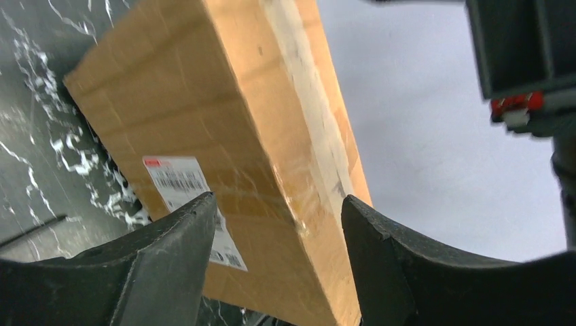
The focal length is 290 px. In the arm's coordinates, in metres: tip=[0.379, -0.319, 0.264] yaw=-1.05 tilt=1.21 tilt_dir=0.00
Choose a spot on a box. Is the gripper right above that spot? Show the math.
Box: pixel (202, 86)
Going straight down, the gripper lands at: (86, 192)
Error right in the image: about -0.014 m (as if seen from straight overhead; perspective puts the point's pixel right of the landing spot)
Error up in the image: about 0.064 m
Image right, in the arm's axes = (cos(yaw), sin(yaw)) = (cos(-1.05), sin(-1.05)) = (0.498, -0.867)
Image up, in the arm's axes = (-sin(yaw), cos(yaw)) = (0.867, 0.498)
Move = error right * image right + error up * image up = -0.014 * (0.498, -0.867) + 0.064 * (0.867, 0.498) = (0.049, 0.044) m
Target = tip + move = (0.379, -0.319) + (0.049, 0.044) = (0.428, -0.275) m
Distance to move = sqrt(0.049^2 + 0.044^2) = 0.066 m
Lined up (within 0.02 m)? 0.066 >= 0.02, so no
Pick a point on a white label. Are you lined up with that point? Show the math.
White label: pixel (176, 174)
Going straight down, the gripper lands at: (86, 192)
Error right in the image: about 0.022 m
Error up in the image: about 0.016 m
Image right, in the arm's axes = (cos(yaw), sin(yaw)) = (cos(-1.05), sin(-1.05)) = (0.498, -0.867)
Image up, in the arm's axes = (-sin(yaw), cos(yaw)) = (0.867, 0.498)
Move = error right * image right + error up * image up = 0.022 * (0.498, -0.867) + 0.016 * (0.867, 0.498) = (0.025, -0.011) m
Target = tip + move = (0.379, -0.319) + (0.025, -0.011) = (0.404, -0.330) m
Distance to move = sqrt(0.025^2 + (-0.011)^2) = 0.027 m
Lined up (within 0.02 m)? 0.027 >= 0.02, so no
